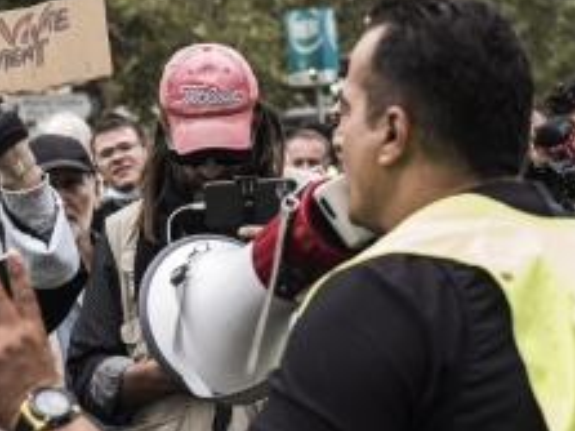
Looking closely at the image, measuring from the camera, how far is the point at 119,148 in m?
7.94

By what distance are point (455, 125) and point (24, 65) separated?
9.41ft

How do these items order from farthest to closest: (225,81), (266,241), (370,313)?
(225,81) > (266,241) > (370,313)

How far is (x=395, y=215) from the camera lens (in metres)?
2.47

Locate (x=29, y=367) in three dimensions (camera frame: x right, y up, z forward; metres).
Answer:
(-0.35, -0.21, 2.44)

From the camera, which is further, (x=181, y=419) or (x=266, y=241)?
(x=181, y=419)

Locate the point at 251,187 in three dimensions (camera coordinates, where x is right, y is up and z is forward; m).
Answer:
(-0.06, 0.05, 3.24)

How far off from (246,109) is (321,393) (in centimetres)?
228

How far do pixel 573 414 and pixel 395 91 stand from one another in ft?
1.57

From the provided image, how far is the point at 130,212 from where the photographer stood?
4.69 m

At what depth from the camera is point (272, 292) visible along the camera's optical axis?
8.66 feet

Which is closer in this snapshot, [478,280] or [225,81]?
[478,280]

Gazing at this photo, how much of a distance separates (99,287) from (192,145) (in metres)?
0.49

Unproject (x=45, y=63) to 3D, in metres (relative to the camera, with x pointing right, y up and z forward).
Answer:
(-0.68, 0.43, 5.11)

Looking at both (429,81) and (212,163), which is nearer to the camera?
(429,81)

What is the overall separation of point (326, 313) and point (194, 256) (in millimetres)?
554

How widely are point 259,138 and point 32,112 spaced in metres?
9.72

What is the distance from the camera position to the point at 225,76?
4.39 meters

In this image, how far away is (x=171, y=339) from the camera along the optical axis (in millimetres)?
2754

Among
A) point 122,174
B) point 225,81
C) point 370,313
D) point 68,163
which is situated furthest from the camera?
point 122,174

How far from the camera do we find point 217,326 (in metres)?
2.70

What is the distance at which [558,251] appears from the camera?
2378 millimetres

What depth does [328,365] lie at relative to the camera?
7.26 feet
